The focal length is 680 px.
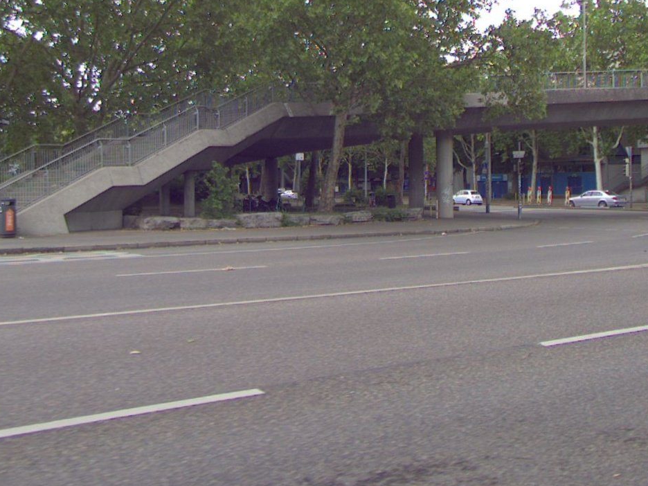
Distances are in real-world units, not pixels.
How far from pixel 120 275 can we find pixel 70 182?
11.1m

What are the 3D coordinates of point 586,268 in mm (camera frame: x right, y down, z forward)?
(4400, 392, 12077)

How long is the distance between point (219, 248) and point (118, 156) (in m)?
10.5

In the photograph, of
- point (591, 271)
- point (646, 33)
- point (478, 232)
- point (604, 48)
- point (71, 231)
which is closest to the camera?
point (591, 271)

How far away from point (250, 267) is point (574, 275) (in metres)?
5.14

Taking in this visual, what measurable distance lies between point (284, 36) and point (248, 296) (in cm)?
1455

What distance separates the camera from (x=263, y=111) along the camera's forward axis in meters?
27.1

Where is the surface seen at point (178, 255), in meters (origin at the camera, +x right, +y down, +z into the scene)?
(-3.06, 0.24, 14.12)

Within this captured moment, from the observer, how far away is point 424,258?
13651 mm

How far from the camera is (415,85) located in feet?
76.8

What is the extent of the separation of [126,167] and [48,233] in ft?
15.0

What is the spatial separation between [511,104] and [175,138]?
13447mm

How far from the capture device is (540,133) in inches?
2840

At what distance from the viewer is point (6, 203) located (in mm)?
18044

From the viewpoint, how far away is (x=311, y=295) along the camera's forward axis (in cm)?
879

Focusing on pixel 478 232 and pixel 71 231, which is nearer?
pixel 71 231

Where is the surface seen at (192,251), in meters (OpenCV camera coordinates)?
(-2.89, 0.19, 14.85)

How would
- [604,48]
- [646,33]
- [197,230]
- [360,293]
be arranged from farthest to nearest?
[604,48]
[646,33]
[197,230]
[360,293]

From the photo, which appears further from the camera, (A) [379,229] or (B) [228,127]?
(B) [228,127]

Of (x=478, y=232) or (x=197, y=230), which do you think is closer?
(x=197, y=230)

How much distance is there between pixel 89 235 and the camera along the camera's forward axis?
17.6m

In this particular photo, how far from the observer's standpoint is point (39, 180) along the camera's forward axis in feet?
72.5

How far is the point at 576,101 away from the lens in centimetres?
3443
